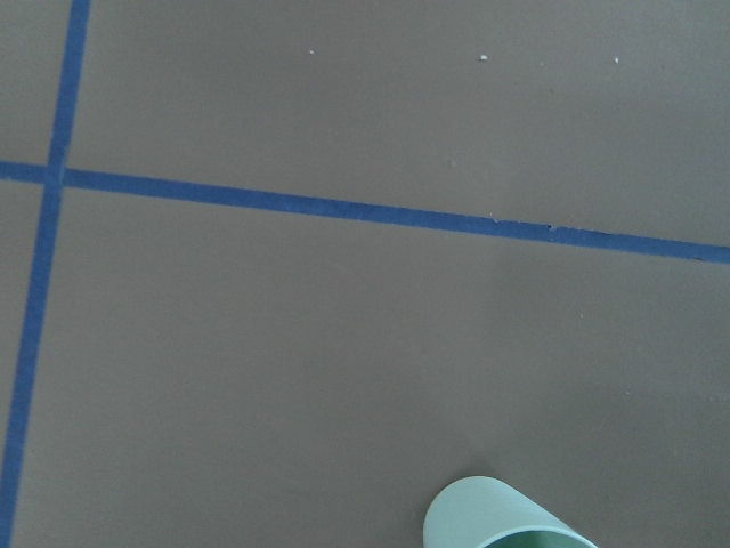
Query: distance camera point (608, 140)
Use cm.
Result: Looks like 29.6cm.
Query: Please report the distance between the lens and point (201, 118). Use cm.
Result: Maybe 28.0cm.
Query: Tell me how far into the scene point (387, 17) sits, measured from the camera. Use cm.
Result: Roughly 28.9cm from the viewpoint.
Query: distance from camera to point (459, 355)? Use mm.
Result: The camera is 287mm from point (459, 355).
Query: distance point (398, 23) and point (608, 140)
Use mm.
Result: roughly 133mm
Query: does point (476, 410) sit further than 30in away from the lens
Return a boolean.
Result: false
